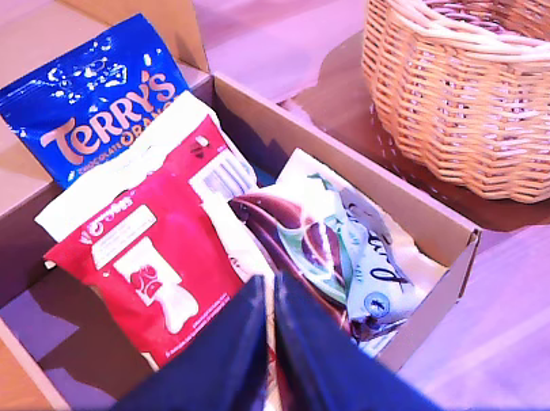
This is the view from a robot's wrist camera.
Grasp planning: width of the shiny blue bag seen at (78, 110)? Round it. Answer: Edge to edge, the shiny blue bag seen at (78, 110) spans 7cm.
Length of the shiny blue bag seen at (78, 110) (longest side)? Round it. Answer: The object referred to as the shiny blue bag seen at (78, 110) is roughly 10cm long.
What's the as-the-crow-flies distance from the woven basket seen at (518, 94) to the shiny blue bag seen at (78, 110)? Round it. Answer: The vector from the woven basket seen at (518, 94) to the shiny blue bag seen at (78, 110) has a length of 24cm.
